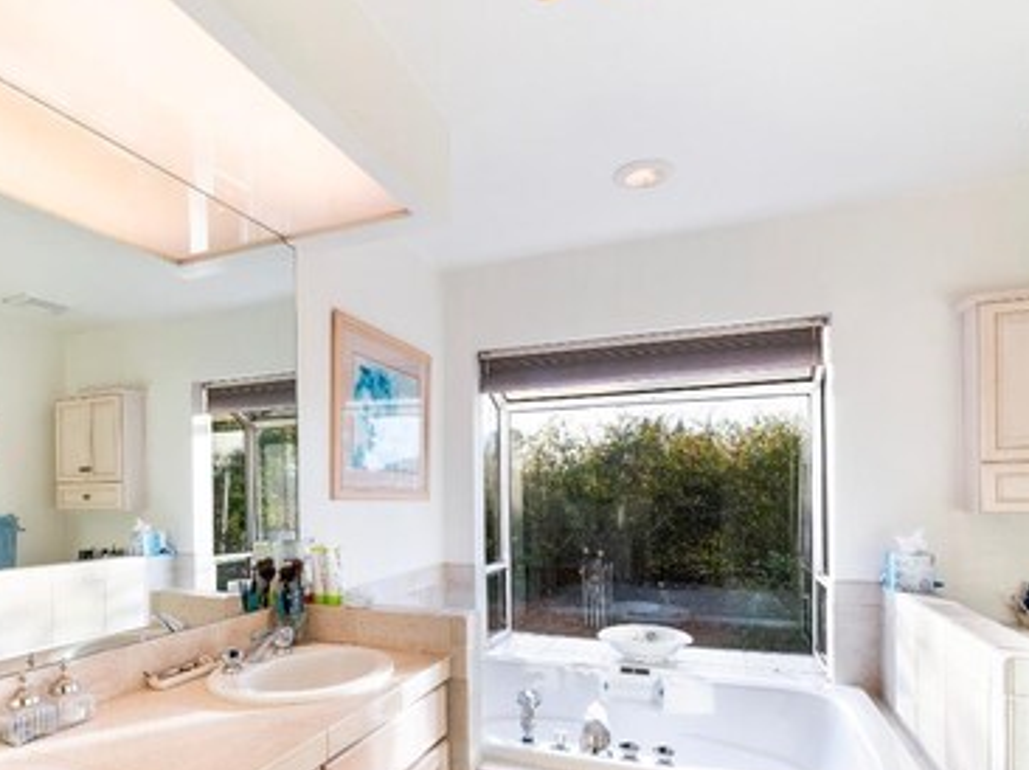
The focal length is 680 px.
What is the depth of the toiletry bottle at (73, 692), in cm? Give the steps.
Edge pixels: (61, 664), (80, 725)
True span ≈ 13.4 cm
Span in pixels = √((80 - 61)² + (725 - 664)²) = 64 px
Depth = focal length × true span / span in pixels = 680 × 13.4 / 64 = 142.4 cm
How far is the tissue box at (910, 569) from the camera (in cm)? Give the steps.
Edge pixels: (881, 572), (936, 572)
True span ≈ 19.7 cm
Span in pixels = 936 - 881 = 55 px
Depth = focal length × true span / span in pixels = 680 × 19.7 / 55 = 243.6 cm
